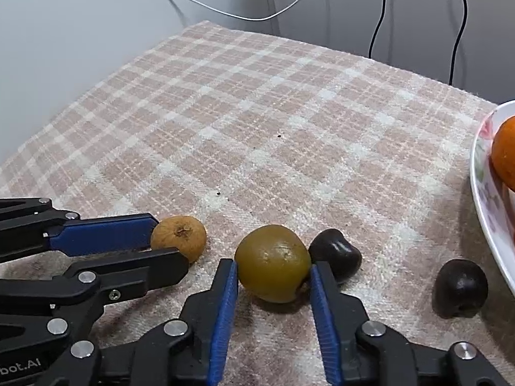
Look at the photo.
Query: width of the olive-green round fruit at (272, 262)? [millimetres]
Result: 30mm.
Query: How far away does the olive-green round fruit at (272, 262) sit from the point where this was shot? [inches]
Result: 4.6in.
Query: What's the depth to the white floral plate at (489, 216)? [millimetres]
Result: 107mm.
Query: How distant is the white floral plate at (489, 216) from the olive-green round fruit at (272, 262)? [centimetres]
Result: 9.4cm.
